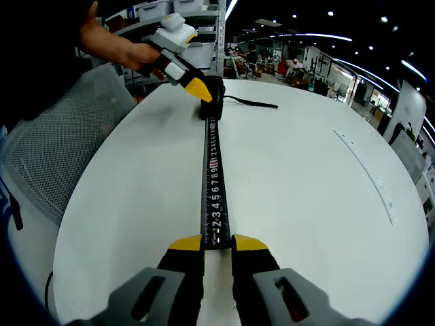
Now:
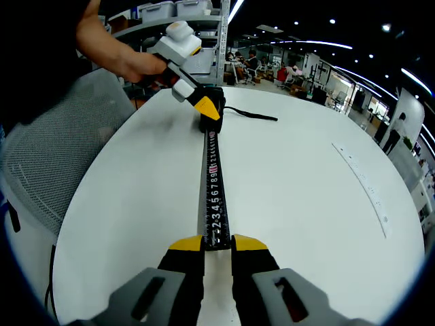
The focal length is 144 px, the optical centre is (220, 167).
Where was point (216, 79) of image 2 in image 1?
[216, 73]
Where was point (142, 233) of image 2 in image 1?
[141, 222]
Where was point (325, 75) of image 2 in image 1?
[326, 67]
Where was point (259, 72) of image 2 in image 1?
[259, 66]
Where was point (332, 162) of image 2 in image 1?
[335, 149]
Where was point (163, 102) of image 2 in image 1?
[163, 96]
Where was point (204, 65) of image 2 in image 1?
[204, 60]
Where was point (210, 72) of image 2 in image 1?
[210, 66]
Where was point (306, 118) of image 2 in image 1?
[308, 107]
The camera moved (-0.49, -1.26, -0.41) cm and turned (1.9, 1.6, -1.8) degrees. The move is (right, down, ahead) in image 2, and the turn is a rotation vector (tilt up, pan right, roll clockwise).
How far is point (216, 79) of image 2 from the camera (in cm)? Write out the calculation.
Same point in image 1: (216, 73)
Lens distortion: too large to triangulate
Depth ≈ 95.2 cm
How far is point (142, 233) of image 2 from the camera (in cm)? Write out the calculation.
Same point in image 1: (141, 222)
Lens distortion: too large to triangulate
Depth ≈ 13.3 cm
